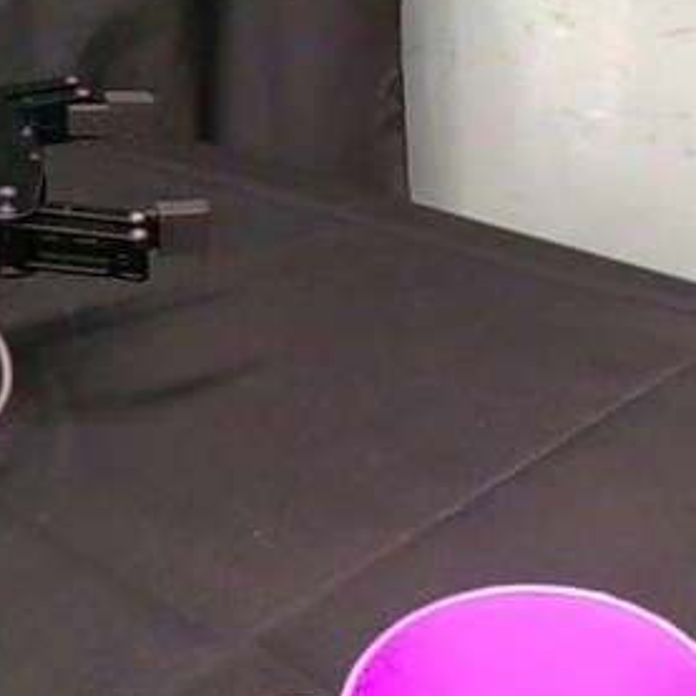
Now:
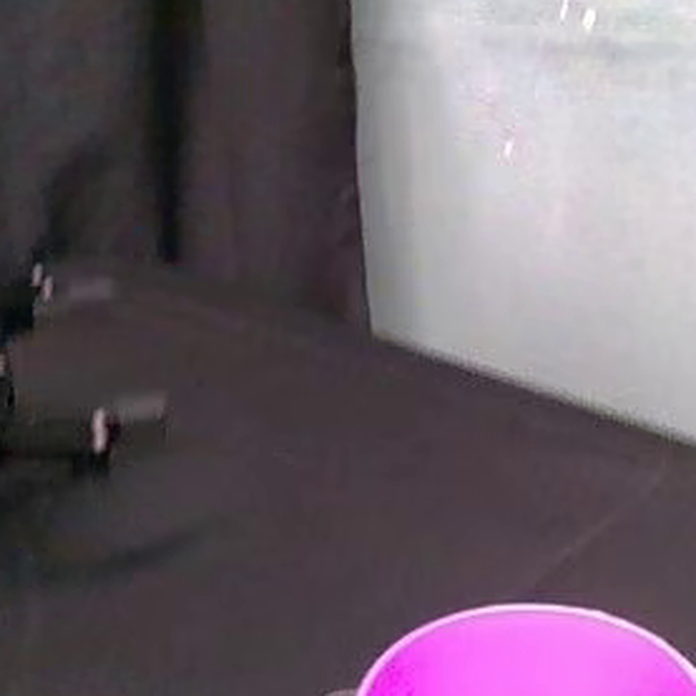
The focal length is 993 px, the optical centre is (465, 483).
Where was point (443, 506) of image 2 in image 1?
[495, 353]
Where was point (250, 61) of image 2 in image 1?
out of view
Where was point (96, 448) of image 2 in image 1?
[135, 239]
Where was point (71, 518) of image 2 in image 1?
[104, 357]
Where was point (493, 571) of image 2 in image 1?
[550, 411]
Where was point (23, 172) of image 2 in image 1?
[57, 38]
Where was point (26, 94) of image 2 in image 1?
out of view
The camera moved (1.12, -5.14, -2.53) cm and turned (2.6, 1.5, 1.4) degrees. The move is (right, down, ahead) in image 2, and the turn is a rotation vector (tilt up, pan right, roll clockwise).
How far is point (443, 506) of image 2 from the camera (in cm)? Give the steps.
In image 1: (495, 353)
Lens distortion: small
With the camera's turn undone = (495, 353) rotated by (-2.6, -1.5, -1.4) degrees = (466, 398)
Parallax in y = 398 - 506 = -108 px
Pixels from centre = 398 - 483 = -85 px
Depth = (focal length * move down - pixels from centre * move ahead) / parallax = (993 * (-5.14) - (-85) * (-2.53)) / (-108) = (-5104.02 - 215.05) / (-108) = -5319.07 / (-108) = 49.3 cm
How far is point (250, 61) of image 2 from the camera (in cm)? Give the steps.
In image 1: out of view, so can't triangulate
Estimated depth ~ 83.2 cm
